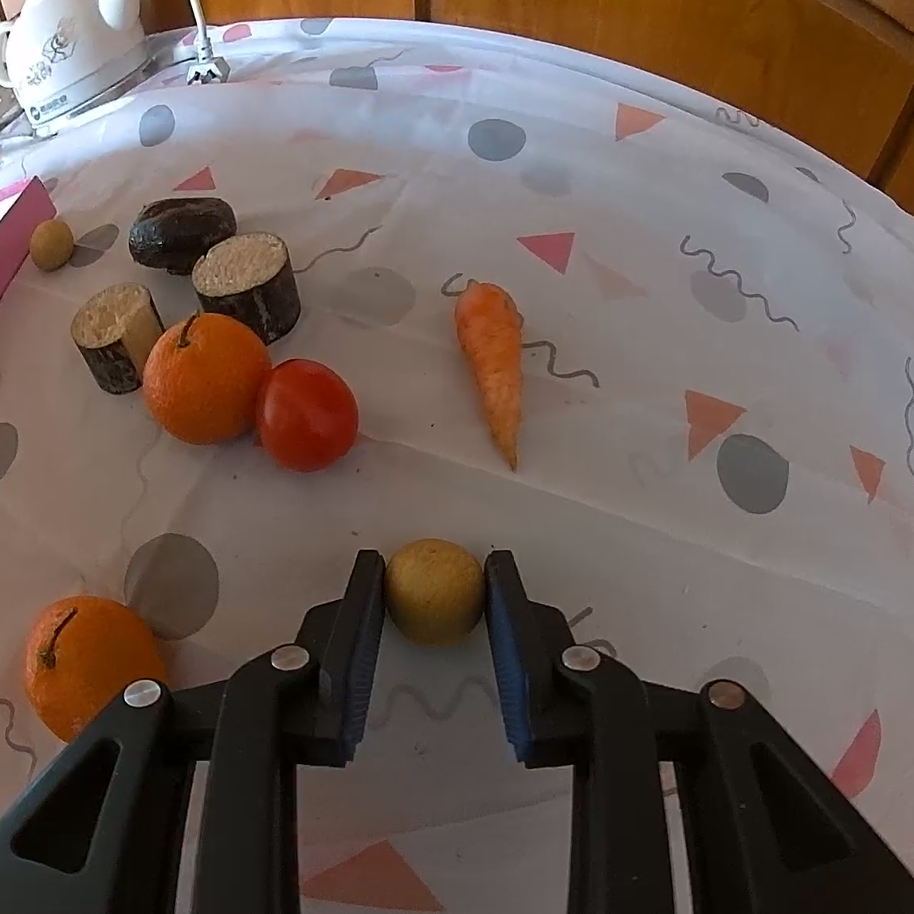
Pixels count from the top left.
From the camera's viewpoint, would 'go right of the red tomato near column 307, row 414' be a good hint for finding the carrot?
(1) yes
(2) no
1
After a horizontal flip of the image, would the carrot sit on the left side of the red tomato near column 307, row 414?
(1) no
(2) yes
2
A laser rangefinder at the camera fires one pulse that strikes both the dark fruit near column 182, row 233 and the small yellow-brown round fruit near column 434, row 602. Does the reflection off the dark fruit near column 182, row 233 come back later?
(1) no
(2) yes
2
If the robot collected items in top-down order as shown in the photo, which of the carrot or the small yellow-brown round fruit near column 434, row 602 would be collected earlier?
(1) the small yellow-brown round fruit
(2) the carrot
2
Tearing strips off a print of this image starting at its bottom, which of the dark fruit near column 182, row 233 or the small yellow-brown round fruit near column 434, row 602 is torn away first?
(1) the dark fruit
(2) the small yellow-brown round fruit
2
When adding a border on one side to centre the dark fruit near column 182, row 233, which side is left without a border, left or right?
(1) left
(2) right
2
